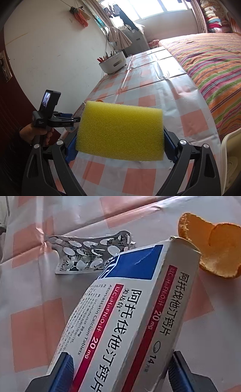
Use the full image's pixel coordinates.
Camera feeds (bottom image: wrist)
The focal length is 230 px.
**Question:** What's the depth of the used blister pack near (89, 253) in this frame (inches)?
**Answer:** around 8.2 inches

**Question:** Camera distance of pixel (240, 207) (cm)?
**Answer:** around 19.0 centimetres

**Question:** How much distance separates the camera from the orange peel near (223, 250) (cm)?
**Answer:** around 15.1 centimetres

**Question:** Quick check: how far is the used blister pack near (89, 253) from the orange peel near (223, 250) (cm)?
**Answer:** around 11.6 centimetres

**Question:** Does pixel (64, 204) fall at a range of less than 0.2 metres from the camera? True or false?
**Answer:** false

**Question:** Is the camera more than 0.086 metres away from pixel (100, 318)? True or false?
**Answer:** true

